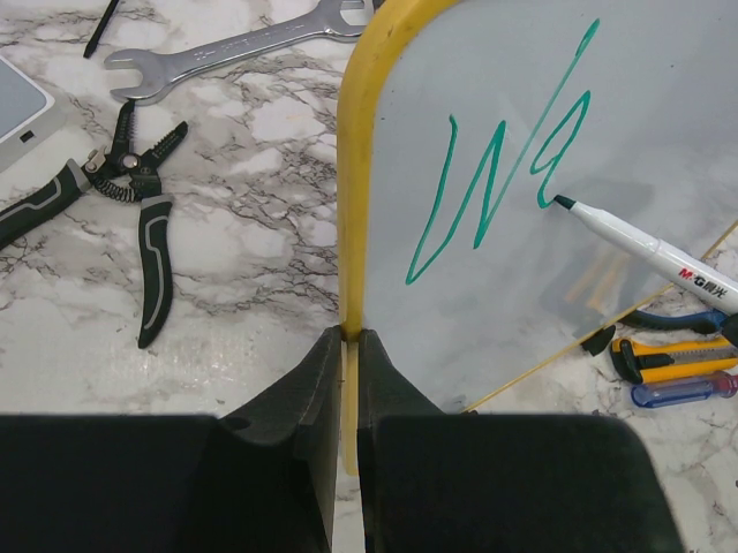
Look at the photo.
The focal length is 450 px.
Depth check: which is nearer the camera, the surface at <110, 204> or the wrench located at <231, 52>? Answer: The surface at <110, 204>.
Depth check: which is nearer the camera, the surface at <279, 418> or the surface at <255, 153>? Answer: The surface at <279, 418>.
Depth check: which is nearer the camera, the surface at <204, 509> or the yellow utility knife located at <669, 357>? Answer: The surface at <204, 509>.
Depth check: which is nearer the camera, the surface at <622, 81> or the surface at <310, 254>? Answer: The surface at <622, 81>.
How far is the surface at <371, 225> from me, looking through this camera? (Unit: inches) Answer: ~4.5 inches.
